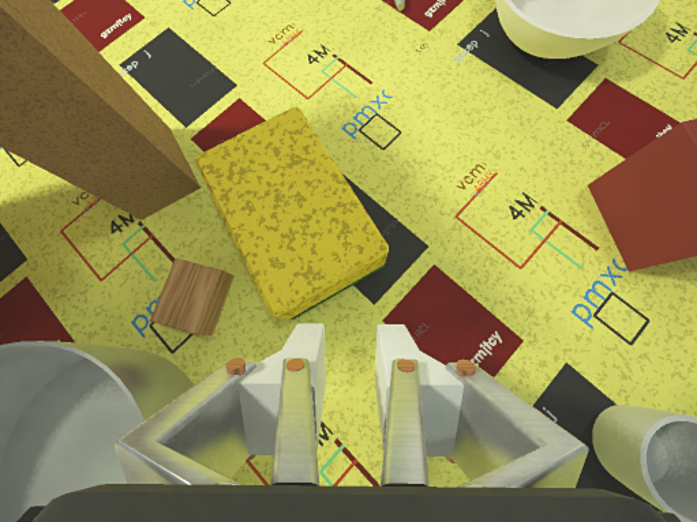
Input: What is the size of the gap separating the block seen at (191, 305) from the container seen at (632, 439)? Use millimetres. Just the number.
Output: 188
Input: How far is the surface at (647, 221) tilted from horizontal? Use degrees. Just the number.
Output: 90
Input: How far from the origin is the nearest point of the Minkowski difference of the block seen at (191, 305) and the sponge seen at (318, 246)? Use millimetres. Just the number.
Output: 15
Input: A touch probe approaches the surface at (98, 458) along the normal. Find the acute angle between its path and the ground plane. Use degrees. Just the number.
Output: 90
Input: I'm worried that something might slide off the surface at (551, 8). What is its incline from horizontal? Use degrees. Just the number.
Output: 0
